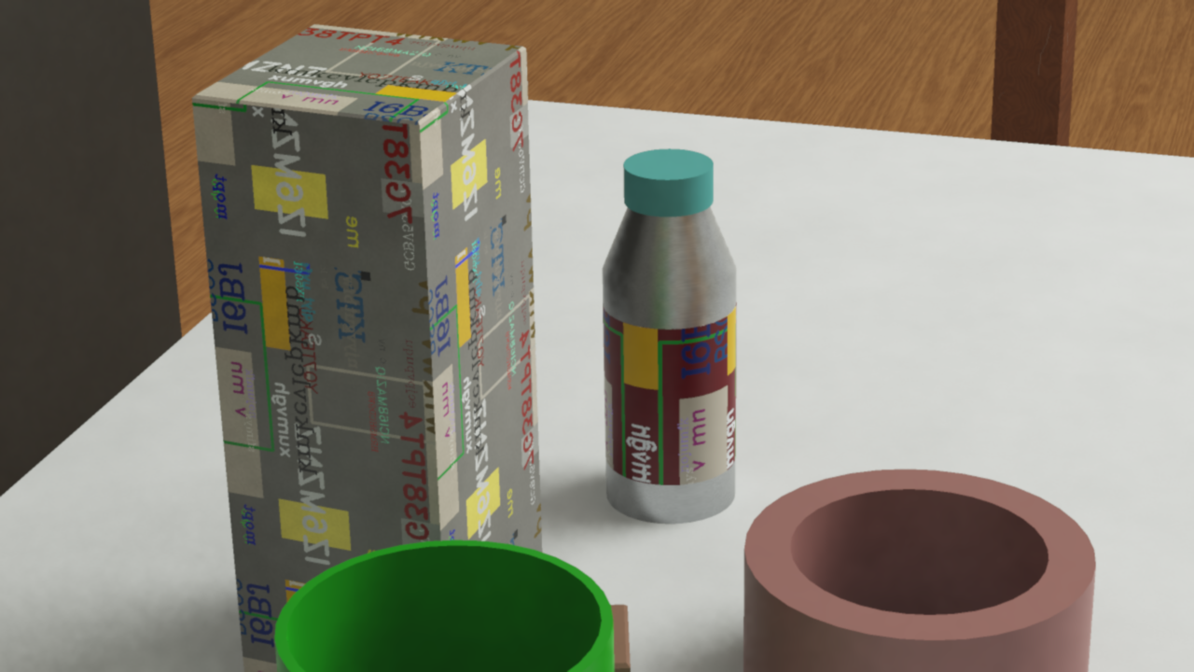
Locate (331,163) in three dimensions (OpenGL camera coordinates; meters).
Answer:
(-0.072, 0.047, -0.666)

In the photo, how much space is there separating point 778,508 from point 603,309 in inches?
4.46

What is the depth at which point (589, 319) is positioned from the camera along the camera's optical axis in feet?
3.285

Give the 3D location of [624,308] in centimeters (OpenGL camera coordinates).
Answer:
(0.9, 0.9, -81.5)

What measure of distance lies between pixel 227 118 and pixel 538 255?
1.315 ft

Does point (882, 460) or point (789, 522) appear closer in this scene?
point (789, 522)

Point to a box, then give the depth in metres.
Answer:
(369, 304), 0.679 metres

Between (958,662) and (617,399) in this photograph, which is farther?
(617,399)

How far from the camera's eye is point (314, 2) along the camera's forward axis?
4.619 meters

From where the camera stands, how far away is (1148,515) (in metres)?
0.840

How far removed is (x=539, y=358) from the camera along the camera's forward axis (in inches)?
38.07

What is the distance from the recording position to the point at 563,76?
164.80 inches

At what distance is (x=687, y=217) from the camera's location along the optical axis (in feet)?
2.645

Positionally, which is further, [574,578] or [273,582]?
[273,582]

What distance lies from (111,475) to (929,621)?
33.4 cm

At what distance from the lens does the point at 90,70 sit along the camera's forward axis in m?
1.264

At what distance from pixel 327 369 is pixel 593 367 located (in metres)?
0.276

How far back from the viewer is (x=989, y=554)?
0.757m
